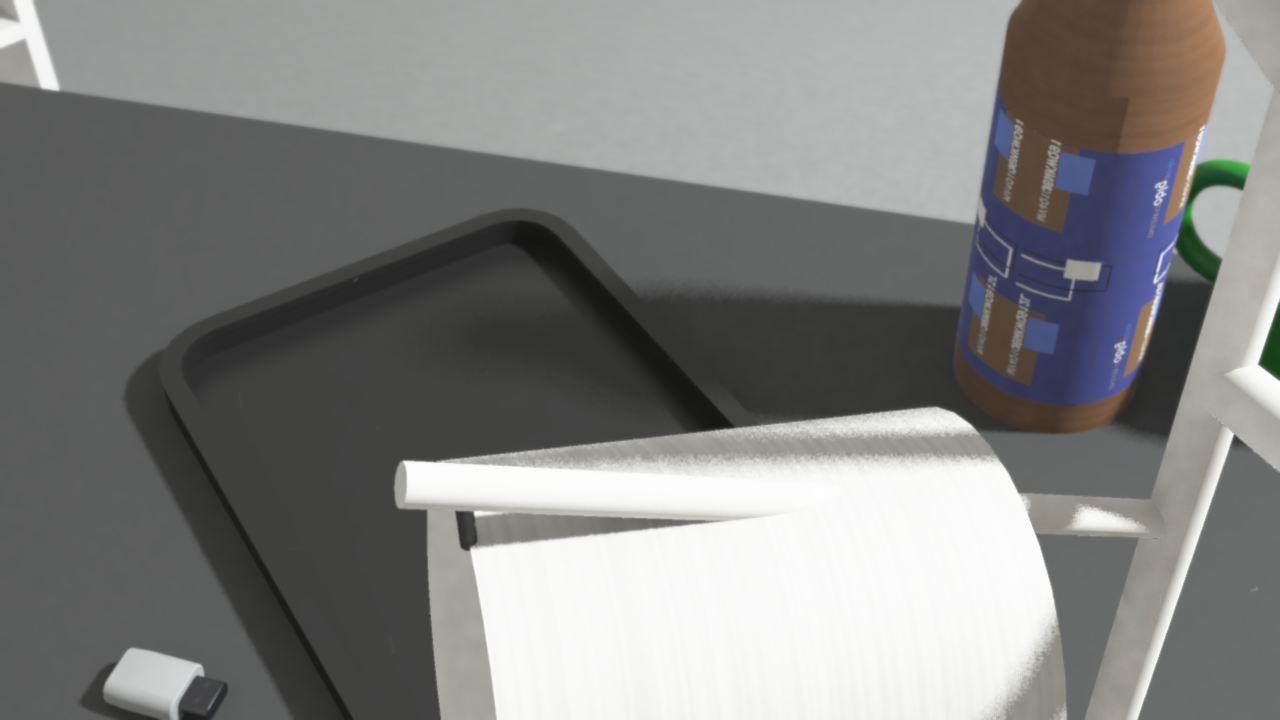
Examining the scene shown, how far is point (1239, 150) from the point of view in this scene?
2.255 meters

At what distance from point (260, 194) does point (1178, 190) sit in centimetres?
38.0

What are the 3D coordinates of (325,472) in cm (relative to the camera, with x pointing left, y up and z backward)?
(11.1, -4.0, -57.2)

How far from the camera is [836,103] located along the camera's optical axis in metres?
2.354

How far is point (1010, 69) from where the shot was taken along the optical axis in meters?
0.511

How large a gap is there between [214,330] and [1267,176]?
462mm

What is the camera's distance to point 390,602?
1.734 feet

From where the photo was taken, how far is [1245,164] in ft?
1.930

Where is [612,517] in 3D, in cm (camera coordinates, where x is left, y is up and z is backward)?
(0.4, -2.3, -23.5)

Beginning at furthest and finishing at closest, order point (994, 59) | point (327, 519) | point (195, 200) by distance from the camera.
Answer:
point (994, 59)
point (195, 200)
point (327, 519)

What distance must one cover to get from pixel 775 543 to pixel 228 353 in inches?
16.65

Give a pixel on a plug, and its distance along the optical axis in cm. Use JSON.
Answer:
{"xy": [163, 687], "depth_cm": 49.7}

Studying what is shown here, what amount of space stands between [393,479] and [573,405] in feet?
0.236

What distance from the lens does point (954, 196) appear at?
2.188 meters

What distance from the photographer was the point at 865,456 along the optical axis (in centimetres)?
25.0

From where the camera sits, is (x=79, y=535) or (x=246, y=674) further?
(x=79, y=535)

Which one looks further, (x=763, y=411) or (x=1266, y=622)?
(x=763, y=411)

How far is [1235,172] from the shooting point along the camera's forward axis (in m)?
0.588
